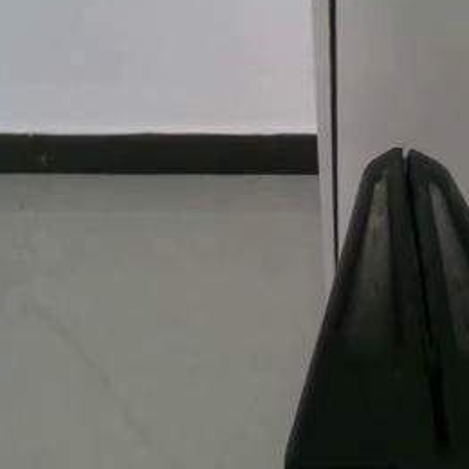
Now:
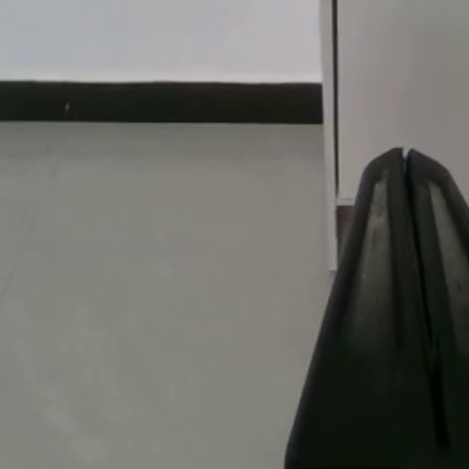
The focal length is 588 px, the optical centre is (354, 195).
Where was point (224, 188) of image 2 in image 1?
[214, 252]
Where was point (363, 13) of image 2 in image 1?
[368, 110]
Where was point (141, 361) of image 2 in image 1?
[120, 460]
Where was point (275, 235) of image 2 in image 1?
[269, 307]
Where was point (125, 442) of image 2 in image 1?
out of view
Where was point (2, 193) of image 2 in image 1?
out of view
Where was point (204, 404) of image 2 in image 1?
out of view
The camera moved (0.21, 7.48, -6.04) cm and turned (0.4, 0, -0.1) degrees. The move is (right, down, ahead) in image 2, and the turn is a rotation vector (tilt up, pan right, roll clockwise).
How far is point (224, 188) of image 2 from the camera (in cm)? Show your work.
Same point in image 1: (214, 252)
Lens distortion: small
Corrected for the turn = (214, 252) rotated by (-0.4, 0, 0.1) degrees = (214, 256)
Parallax in y = 256 - 188 = 68 px
Pixels from centre = 256 - 195 = 61 px
Depth = (focal length * move down - pixels from centre * move ahead) / parallax = (588 * 7.48 - 61 * (-6.04)) / 68 = (4398.24 - (-368.44)) / 68 = 4766.68 / 68 = 70.1 cm
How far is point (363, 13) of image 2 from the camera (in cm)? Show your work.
Same point in image 1: (368, 110)
Lens distortion: small
Corrected for the turn = (368, 110) rotated by (-0.4, 0, 0.1) degrees = (368, 114)
Parallax in y = 114 - 13 = 101 px
Pixels from centre = 114 - 195 = -81 px
Depth = (focal length * move down - pixels from centre * move ahead) / parallax = (588 * 7.48 - (-81) * (-6.04)) / 101 = (4398.24 - 489.24) / 101 = 3909 / 101 = 38.7 cm
